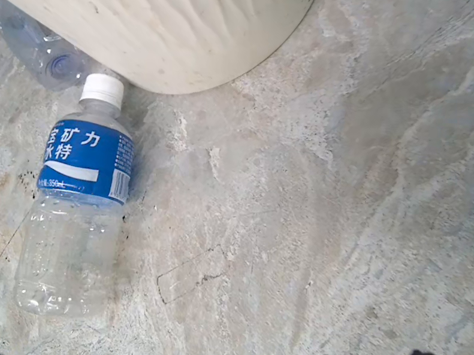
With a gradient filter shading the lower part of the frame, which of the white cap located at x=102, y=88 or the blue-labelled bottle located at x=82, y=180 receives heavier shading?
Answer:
the blue-labelled bottle
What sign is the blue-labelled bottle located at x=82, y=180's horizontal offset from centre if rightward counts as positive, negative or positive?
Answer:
negative
